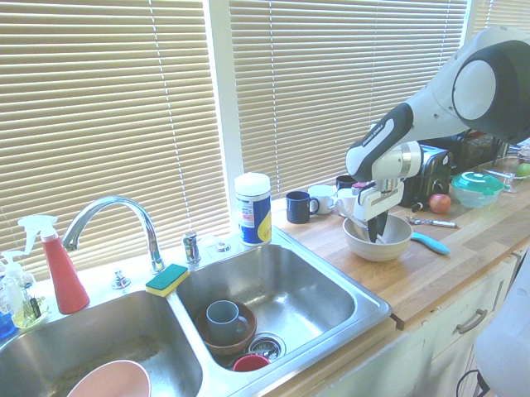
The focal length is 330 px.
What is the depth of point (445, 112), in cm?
53.7
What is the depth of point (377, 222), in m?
0.93
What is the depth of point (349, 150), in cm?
77.8
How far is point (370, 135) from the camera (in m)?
0.69
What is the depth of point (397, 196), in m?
0.95
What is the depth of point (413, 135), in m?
0.60
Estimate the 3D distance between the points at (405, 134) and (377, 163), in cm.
13.2
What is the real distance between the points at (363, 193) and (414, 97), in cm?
31.6
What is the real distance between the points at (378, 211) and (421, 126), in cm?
36.1
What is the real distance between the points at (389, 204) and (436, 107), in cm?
43.0
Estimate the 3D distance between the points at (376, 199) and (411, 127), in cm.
32.4
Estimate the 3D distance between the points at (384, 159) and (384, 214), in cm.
25.6
